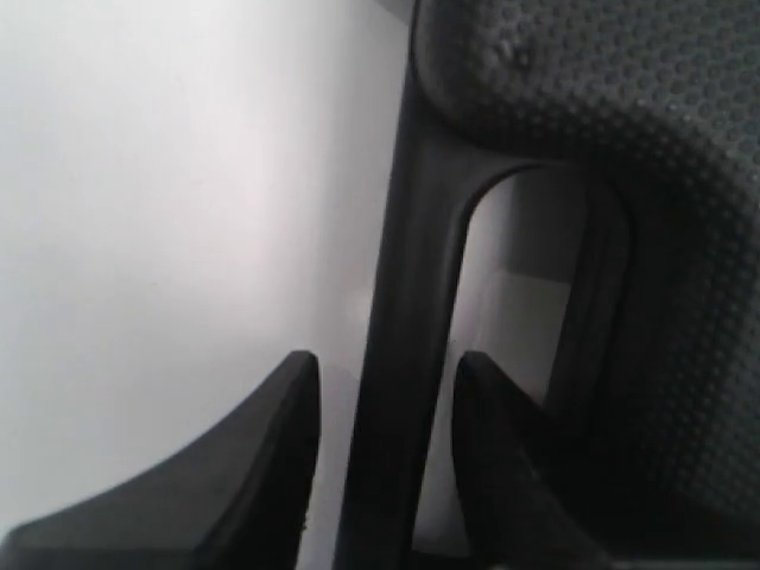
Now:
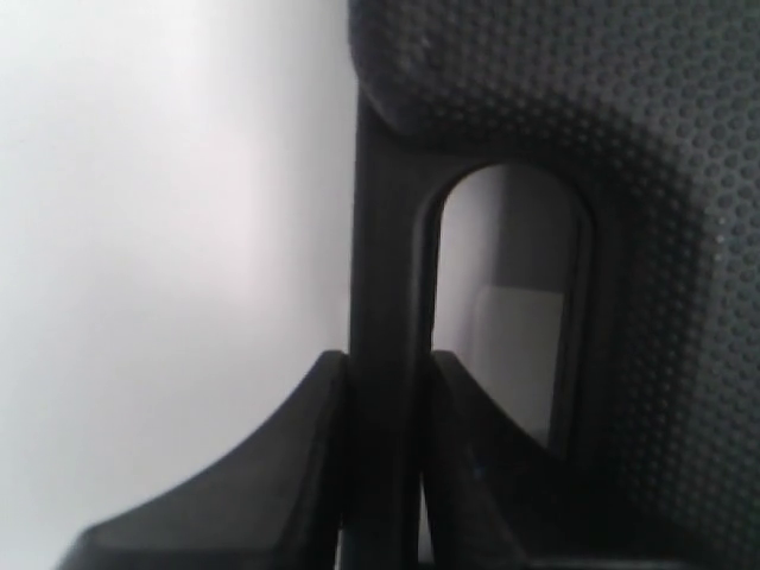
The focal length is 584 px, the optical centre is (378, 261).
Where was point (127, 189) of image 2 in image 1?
out of view
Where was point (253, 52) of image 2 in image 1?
out of view
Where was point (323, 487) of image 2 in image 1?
on the gripper
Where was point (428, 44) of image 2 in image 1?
moved
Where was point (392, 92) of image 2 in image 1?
moved
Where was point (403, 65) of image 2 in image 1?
moved
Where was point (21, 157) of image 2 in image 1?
out of view
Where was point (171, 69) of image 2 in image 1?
out of view
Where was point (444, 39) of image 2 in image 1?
moved
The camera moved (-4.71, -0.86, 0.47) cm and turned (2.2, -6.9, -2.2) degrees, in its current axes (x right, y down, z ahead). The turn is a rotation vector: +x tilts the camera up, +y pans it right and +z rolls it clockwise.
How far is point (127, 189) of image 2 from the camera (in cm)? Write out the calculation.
In image 1: out of view, so can't triangulate
Estimated depth ≈ 14.9 cm
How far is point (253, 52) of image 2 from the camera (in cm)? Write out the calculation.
In image 1: out of view, so can't triangulate
Estimated depth ≈ 13.7 cm
